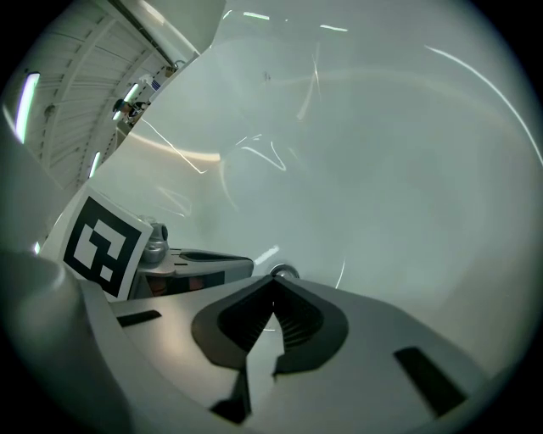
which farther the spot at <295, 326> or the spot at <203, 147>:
The spot at <203, 147>.
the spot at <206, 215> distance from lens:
44.1 centimetres.
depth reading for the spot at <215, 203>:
45.0 centimetres.
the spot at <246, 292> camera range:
7.5 centimetres.
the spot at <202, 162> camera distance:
59.3 centimetres.
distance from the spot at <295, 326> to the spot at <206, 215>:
45.9 centimetres.
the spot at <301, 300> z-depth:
6.9 centimetres.
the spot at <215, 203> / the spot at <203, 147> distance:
36.8 centimetres.
